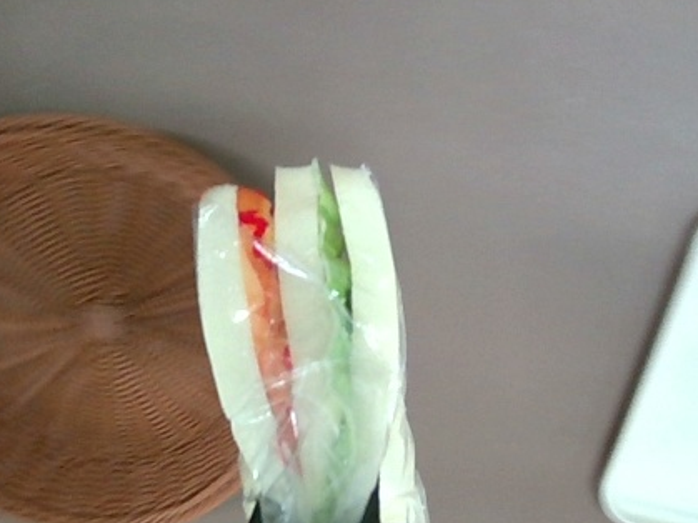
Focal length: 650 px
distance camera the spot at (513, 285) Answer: 46.4 cm.
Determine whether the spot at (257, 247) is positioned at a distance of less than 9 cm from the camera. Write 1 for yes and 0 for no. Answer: 0
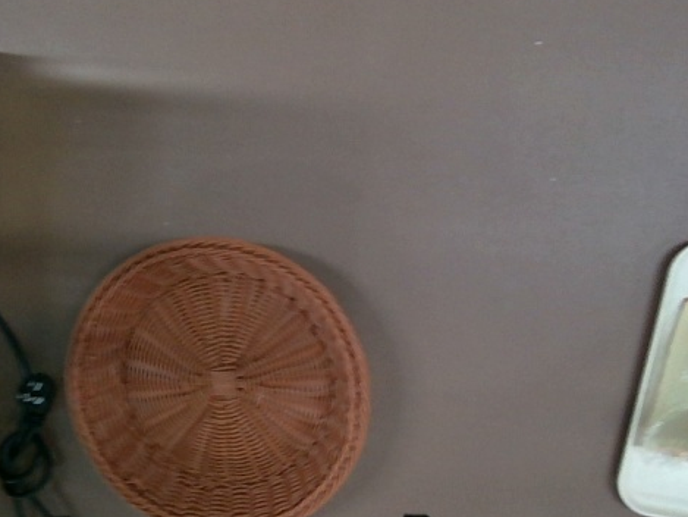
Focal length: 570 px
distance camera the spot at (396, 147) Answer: 54.4 cm.
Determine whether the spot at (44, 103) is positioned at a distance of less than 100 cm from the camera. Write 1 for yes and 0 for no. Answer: 1
